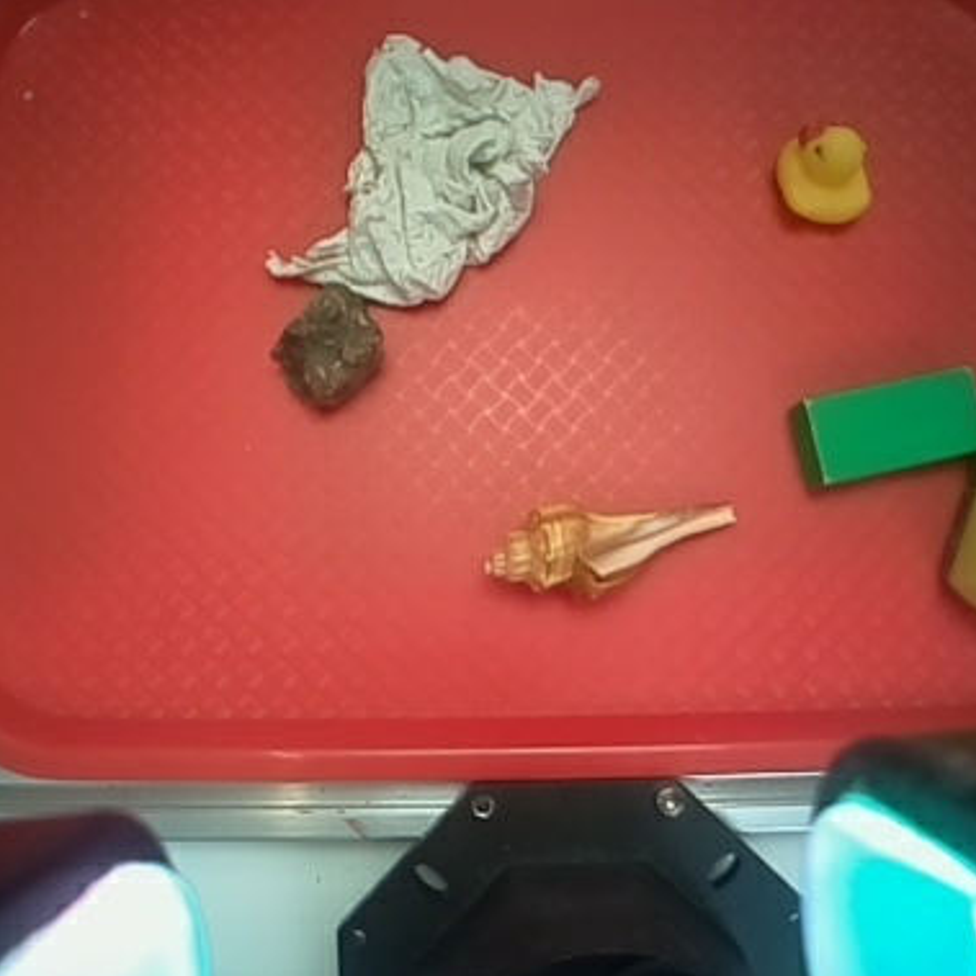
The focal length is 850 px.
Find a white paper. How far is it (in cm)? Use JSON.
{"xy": [436, 166], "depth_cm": 28.2}
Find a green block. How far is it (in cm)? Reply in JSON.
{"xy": [894, 426], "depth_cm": 27.9}
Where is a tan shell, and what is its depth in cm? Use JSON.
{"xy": [603, 544], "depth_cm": 27.0}
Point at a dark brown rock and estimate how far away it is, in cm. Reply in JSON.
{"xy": [328, 348], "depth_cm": 27.4}
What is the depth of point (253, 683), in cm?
27.6
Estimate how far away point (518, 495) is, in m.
0.28
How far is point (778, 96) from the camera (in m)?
0.30
